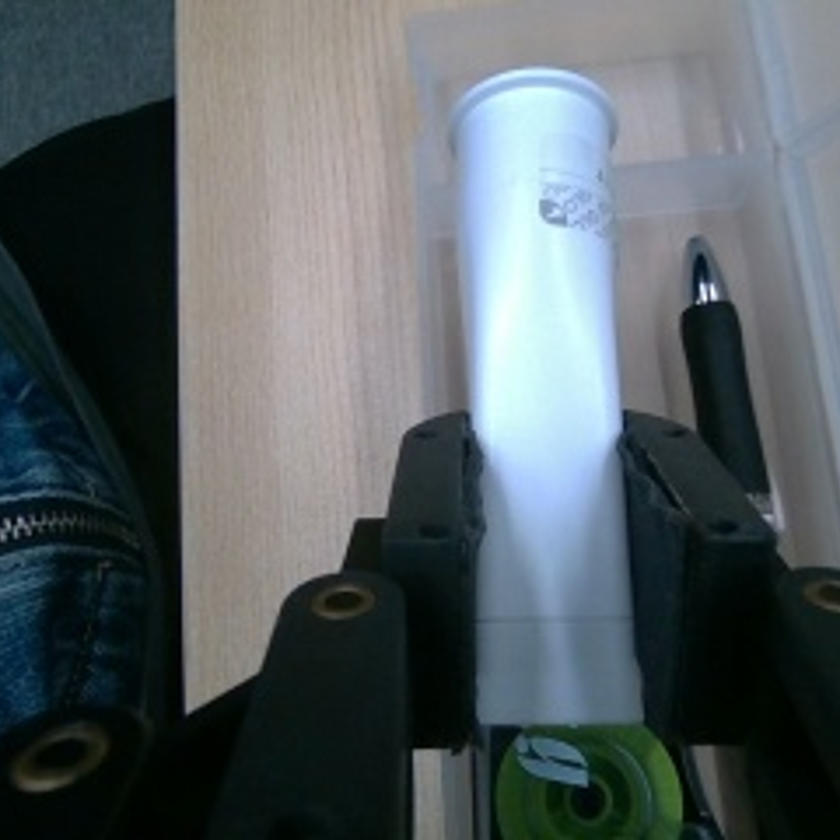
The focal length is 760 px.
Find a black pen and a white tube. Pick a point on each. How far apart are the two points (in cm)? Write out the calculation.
Black pen: at (708, 320), depth ≈ 14.8 cm
White tube: at (575, 558), depth ≈ 9.4 cm
Gap across the image ≈ 4.9 cm
Depth gap = 14.8 - 9.4 = 5.4 cm
Distance = √(gap across the image² + depth gap²) = √(4.9² + 5.4²) = 7.3 cm
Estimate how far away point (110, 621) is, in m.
0.194
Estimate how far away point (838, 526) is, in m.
0.146
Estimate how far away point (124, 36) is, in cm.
91.9
